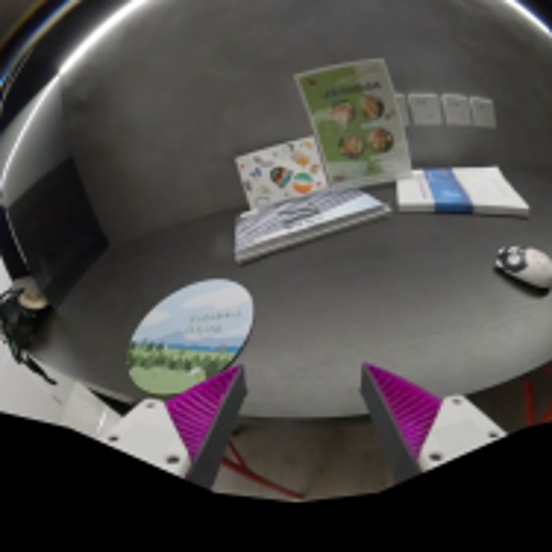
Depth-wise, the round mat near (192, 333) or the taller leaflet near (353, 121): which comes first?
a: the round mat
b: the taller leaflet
a
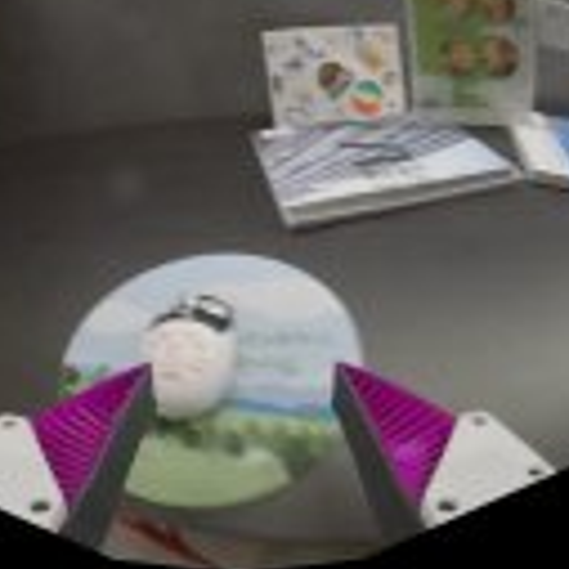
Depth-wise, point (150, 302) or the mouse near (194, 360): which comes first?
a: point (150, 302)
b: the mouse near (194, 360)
b
